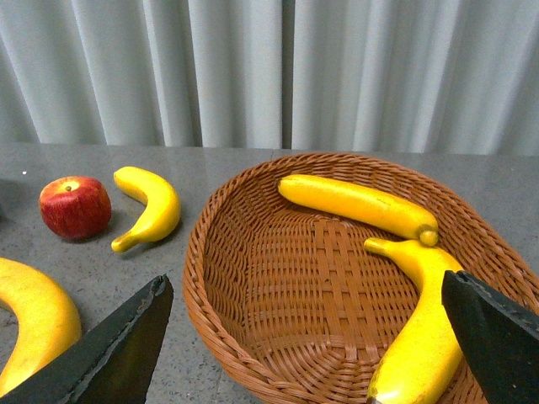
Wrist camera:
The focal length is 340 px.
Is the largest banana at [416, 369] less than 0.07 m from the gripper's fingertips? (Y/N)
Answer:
N
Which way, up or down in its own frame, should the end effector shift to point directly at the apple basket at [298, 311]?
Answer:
down
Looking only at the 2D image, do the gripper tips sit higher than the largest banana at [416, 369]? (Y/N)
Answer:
Y
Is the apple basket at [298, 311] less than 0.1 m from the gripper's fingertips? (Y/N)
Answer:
N
